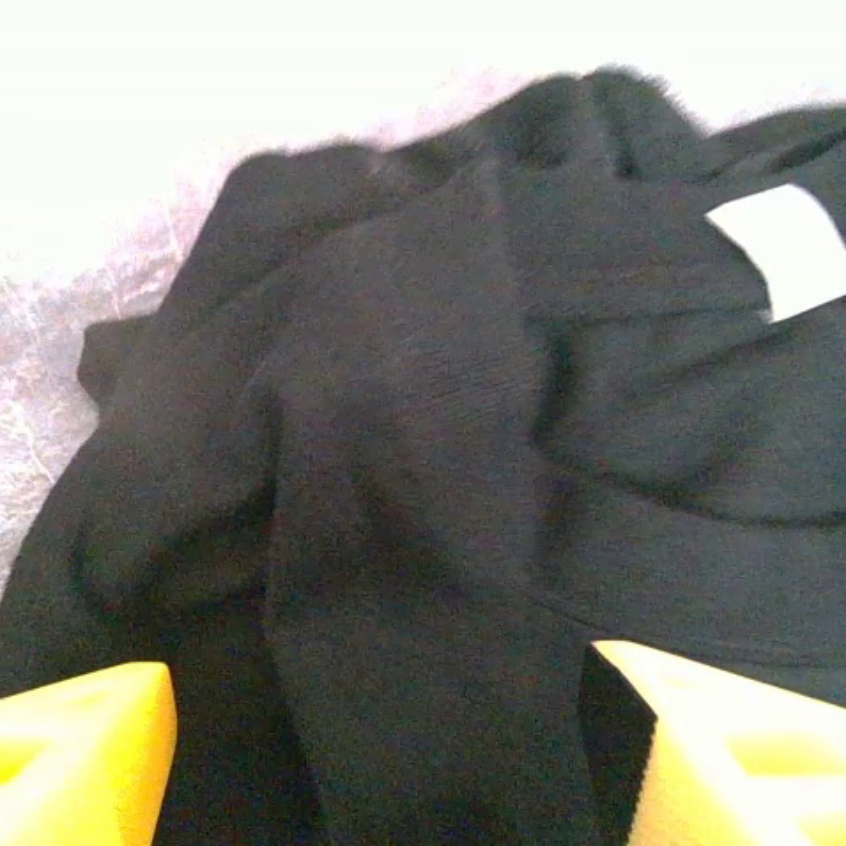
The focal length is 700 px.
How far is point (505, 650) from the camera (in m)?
0.112
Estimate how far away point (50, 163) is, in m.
0.146
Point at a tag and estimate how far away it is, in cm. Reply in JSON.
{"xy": [786, 250], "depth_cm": 14.6}
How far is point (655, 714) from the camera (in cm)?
7.1
